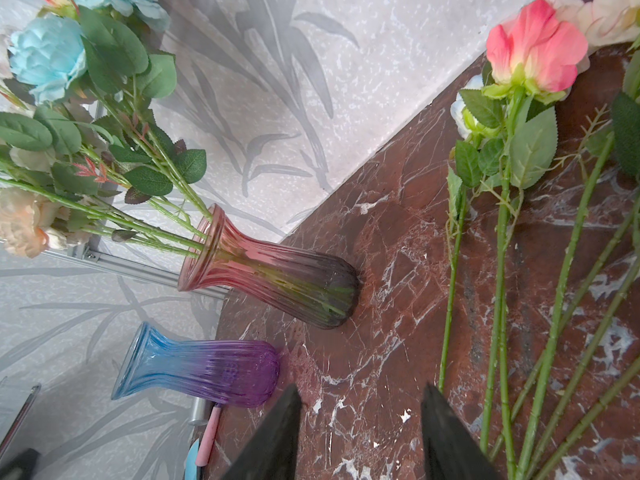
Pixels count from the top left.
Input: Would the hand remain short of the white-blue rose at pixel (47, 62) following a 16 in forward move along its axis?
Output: no
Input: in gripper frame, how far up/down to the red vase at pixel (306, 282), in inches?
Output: Move the gripper 4.6 in down.
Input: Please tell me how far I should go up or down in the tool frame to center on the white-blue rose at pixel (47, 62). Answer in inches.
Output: Shift 4.4 in up.
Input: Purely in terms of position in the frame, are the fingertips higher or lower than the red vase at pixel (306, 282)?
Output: The fingertips are lower in the frame.
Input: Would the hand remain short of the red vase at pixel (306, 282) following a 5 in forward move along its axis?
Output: yes
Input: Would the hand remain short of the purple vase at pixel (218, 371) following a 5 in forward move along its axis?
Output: yes
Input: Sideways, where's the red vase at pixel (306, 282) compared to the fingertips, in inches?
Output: From here, 2.8 in left.
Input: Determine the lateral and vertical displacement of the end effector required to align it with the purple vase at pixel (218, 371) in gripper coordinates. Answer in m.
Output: It's 0.232 m left and 0.288 m down.
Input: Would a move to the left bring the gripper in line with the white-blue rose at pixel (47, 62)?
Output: yes
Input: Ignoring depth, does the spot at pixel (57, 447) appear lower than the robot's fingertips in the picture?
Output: Yes.
